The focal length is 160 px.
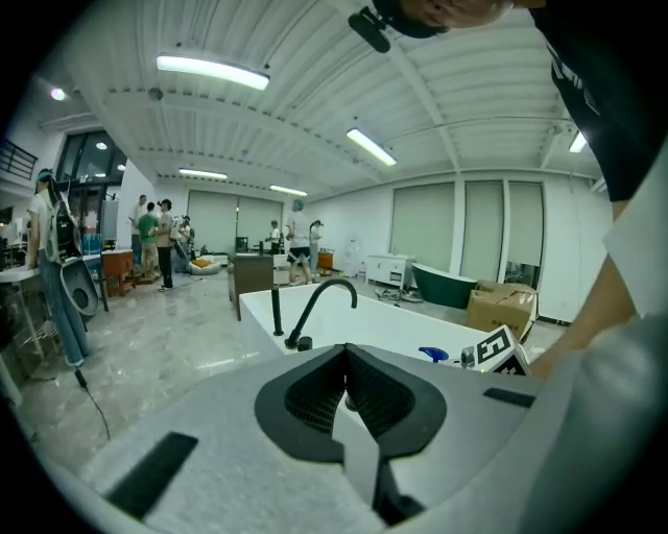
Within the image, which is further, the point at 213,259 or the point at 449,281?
the point at 213,259

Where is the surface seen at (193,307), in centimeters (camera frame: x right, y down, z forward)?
(-205.9, 56.8, 173.7)

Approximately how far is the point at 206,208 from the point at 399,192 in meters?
5.679

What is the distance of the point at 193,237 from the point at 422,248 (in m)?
6.040

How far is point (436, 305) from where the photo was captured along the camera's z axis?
2.606 m

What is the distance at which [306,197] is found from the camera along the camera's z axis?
552.8 centimetres

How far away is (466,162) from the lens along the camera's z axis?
2283 millimetres

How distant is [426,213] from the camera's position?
10.804ft

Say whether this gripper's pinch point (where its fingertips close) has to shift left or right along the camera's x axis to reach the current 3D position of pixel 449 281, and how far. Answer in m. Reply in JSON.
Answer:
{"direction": "right", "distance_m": 1.901}

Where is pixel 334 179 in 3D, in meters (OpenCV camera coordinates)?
(-0.141, -2.586, 4.332)

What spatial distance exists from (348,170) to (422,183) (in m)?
1.841

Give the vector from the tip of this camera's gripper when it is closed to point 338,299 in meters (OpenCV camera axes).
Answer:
(-0.012, 0.195, 1.068)

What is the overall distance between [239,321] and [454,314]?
3.140 meters

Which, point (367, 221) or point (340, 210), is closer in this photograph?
point (367, 221)

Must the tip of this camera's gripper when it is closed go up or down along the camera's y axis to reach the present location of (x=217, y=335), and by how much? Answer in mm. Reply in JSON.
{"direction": "down", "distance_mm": 641}

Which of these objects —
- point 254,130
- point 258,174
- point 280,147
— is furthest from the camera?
point 258,174

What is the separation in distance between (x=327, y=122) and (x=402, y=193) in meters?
2.467

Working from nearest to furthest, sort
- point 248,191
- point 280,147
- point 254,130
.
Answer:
point 254,130 → point 280,147 → point 248,191

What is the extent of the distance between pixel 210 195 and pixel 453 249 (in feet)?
22.206

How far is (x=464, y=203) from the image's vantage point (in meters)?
2.654

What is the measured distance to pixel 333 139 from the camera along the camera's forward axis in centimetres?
241.1

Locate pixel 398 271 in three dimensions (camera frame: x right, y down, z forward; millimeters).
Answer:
(1267, 99, 3289)

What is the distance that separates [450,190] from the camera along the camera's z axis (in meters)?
2.852

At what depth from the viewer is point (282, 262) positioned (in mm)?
3117

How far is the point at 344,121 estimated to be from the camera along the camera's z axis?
1922mm

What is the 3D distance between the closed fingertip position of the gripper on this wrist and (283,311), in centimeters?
98.5

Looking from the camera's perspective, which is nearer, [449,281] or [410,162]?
[449,281]
